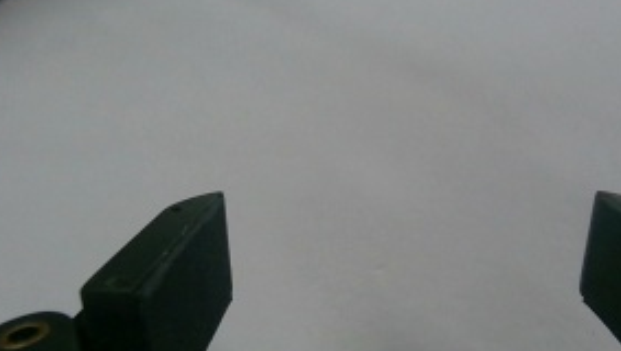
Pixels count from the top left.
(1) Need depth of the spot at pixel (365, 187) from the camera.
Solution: 19.7cm
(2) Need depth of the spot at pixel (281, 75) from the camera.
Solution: 23.6cm
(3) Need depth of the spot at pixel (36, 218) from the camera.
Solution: 22.4cm
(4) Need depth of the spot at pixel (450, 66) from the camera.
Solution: 21.9cm
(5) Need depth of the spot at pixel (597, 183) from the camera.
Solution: 17.6cm
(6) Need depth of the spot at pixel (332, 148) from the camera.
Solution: 21.0cm
